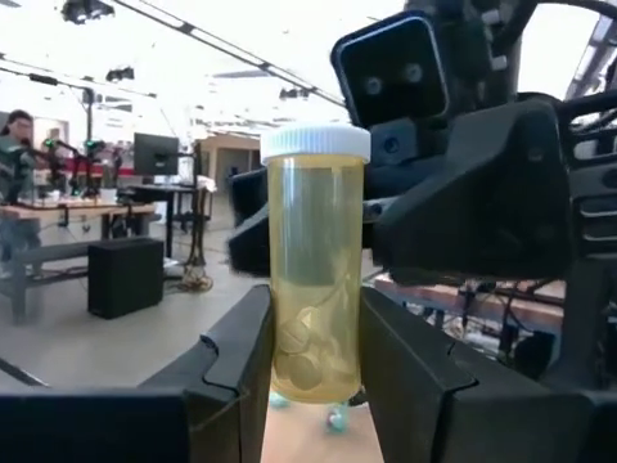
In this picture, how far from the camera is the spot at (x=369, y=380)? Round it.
0.1 m
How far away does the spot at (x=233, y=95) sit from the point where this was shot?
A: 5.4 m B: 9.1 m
A: 5.4 m
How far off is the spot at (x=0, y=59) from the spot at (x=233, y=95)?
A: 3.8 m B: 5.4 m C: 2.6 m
C: 2.6 m
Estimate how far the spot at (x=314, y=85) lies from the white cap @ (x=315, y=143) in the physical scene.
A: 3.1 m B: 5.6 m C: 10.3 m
B: 5.6 m
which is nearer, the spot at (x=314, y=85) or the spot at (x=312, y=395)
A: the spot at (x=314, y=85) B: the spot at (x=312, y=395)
B: the spot at (x=312, y=395)
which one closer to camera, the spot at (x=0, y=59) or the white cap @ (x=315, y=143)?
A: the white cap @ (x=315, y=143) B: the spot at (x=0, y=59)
A: the white cap @ (x=315, y=143)
